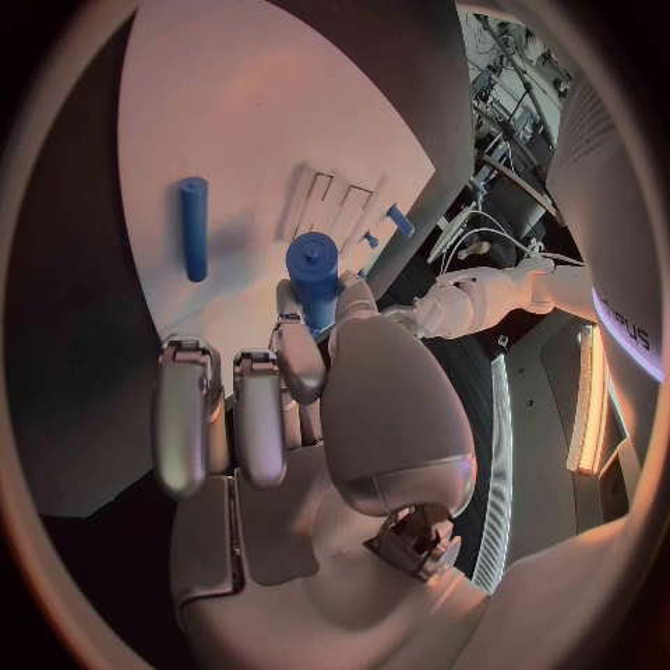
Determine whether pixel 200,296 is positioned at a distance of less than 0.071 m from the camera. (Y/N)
N
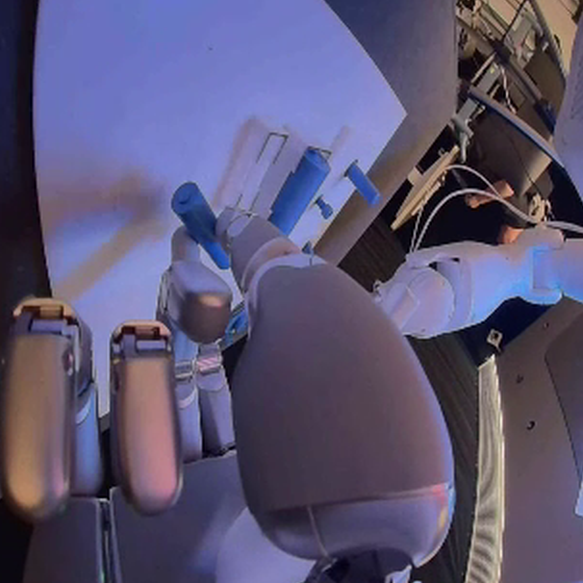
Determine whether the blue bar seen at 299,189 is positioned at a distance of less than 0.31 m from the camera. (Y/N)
Y
